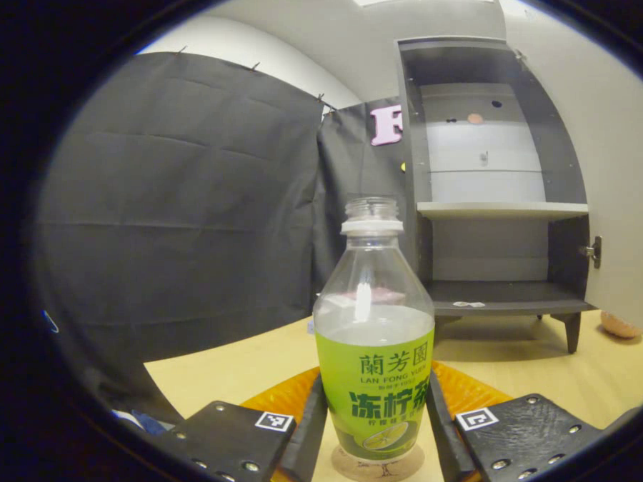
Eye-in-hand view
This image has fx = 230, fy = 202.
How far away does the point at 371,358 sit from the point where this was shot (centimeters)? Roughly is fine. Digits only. 8
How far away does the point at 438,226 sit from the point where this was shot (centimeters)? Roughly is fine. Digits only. 66
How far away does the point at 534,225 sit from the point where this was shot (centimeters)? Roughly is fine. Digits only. 47
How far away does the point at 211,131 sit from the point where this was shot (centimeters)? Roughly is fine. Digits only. 92
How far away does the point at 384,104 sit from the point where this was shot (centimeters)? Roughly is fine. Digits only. 131
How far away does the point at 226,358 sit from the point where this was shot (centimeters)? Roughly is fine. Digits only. 46
